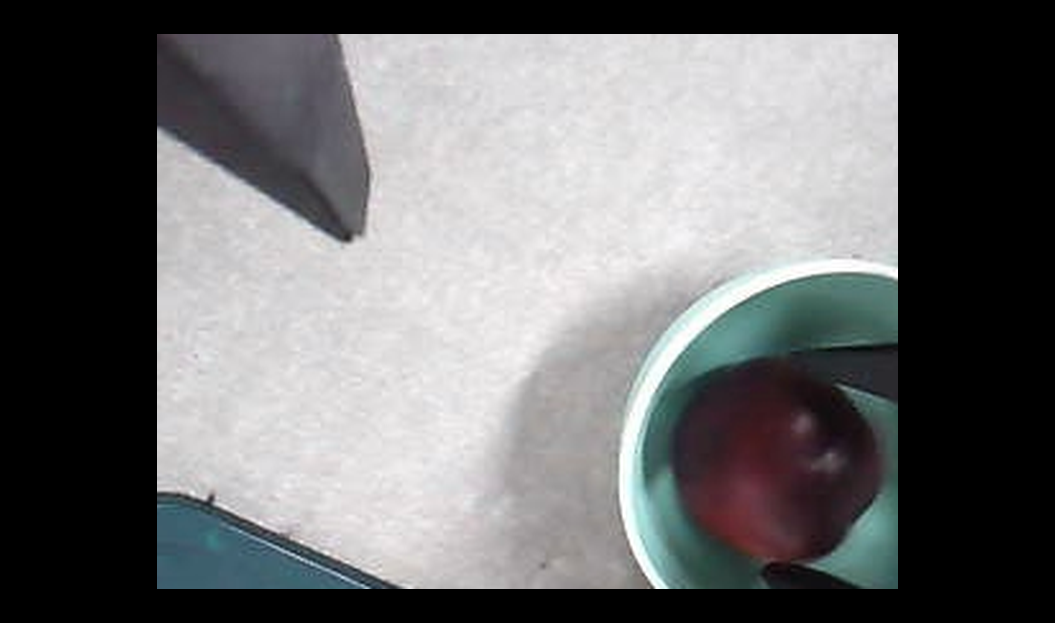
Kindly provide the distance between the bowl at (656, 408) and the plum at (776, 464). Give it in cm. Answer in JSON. {"value_cm": 4.5}
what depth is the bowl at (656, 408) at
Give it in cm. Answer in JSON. {"value_cm": 34.4}
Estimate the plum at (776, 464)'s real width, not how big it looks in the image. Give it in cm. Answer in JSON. {"value_cm": 6.1}
